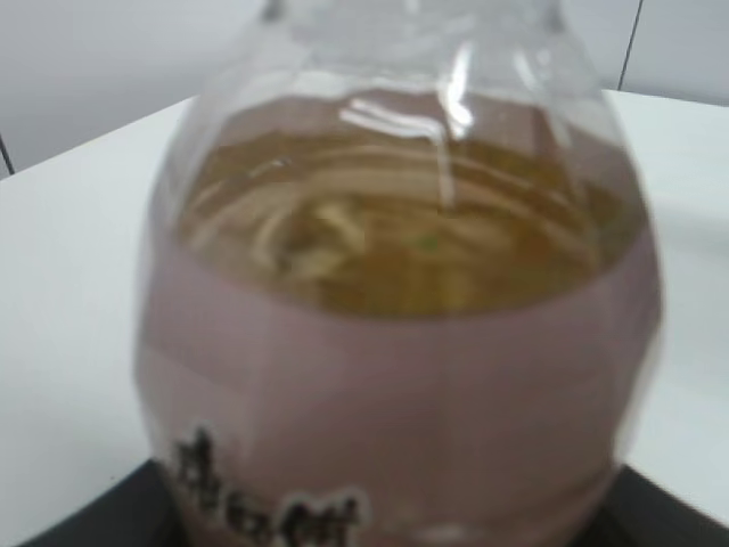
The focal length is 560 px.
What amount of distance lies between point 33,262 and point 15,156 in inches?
9.19

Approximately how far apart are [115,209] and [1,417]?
5.55 inches

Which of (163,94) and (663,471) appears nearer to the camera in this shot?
(663,471)

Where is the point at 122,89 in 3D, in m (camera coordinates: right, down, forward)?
(-0.208, -0.142, 0.485)

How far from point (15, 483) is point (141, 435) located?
39 millimetres

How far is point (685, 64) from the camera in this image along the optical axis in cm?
45.0

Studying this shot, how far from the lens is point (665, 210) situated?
0.321 metres

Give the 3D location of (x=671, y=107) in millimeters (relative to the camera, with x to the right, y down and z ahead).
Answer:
(240, -115, 442)

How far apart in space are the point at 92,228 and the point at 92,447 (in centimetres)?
14.1

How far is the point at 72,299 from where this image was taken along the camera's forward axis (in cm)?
25.0

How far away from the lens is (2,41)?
0.411 metres

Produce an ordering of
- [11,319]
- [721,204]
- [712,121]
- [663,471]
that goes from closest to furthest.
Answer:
[663,471] → [11,319] → [721,204] → [712,121]

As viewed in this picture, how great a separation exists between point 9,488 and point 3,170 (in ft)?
1.154

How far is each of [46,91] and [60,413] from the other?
0.340m

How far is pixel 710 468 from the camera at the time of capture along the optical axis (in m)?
0.190

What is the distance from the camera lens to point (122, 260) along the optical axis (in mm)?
274

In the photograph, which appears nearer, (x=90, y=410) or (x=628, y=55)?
(x=90, y=410)

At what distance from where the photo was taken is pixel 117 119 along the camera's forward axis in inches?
19.46

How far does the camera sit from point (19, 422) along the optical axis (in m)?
0.196

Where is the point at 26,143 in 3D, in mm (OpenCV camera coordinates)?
(-270, -89, 453)

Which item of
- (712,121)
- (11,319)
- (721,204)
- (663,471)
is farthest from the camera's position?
(712,121)

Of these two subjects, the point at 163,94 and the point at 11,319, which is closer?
the point at 11,319

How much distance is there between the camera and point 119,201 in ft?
1.043
